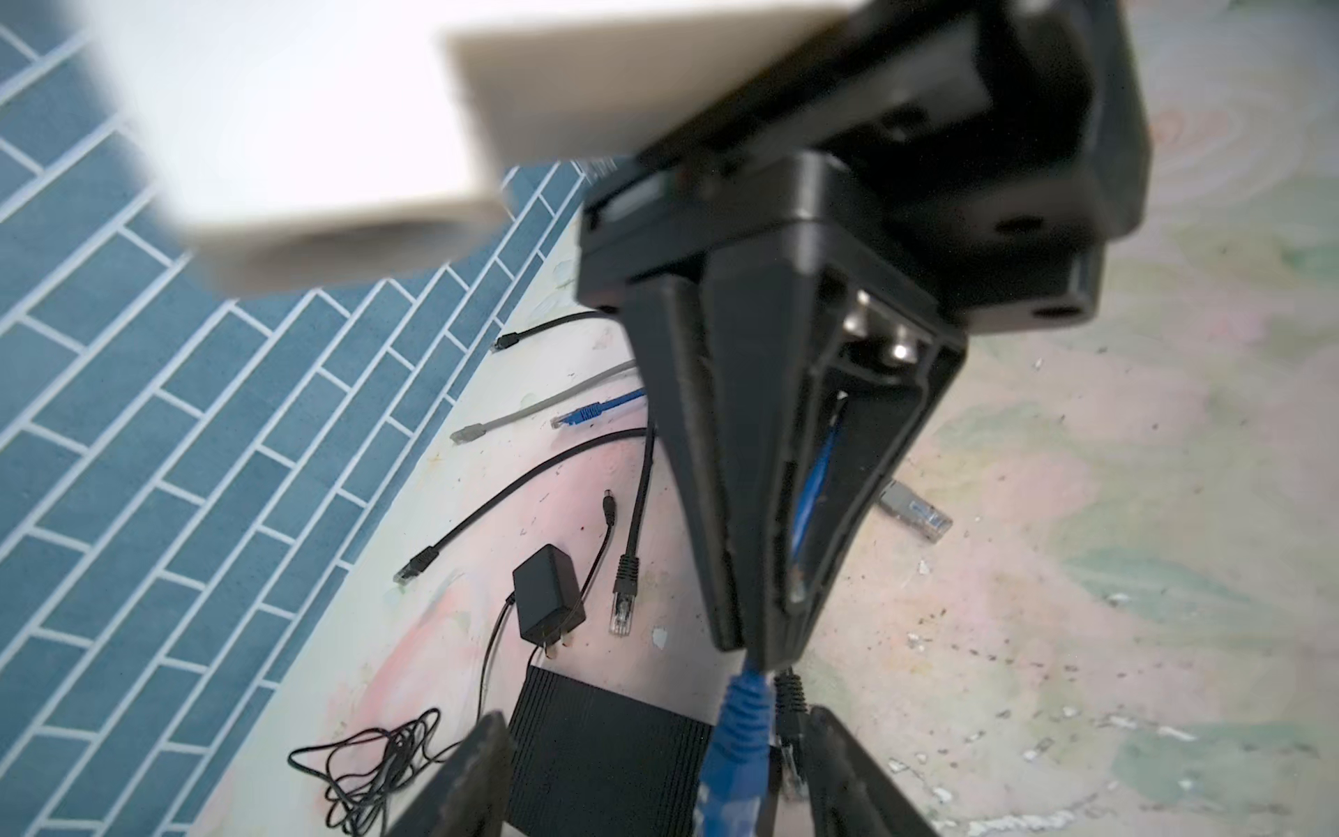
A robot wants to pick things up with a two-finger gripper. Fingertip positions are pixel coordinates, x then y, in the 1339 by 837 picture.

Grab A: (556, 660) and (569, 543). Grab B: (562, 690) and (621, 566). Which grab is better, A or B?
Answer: A

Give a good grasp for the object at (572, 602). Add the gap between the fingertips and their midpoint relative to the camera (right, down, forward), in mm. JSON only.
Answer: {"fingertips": [[530, 664], [589, 551]], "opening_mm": 75, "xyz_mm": [-60, 91, 312]}

